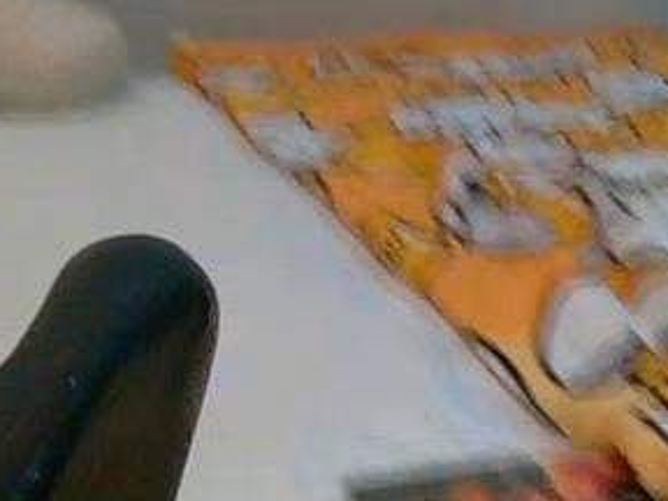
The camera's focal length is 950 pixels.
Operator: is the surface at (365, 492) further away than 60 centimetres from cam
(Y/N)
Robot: N
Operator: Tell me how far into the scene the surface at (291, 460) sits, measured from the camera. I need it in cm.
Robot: Approx. 46.1 centimetres
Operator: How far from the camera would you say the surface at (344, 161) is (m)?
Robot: Approx. 0.858 metres
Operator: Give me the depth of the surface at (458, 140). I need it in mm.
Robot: Approx. 911 millimetres
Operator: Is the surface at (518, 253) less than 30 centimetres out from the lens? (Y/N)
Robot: N
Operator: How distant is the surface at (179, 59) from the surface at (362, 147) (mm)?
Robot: Approx. 433 millimetres
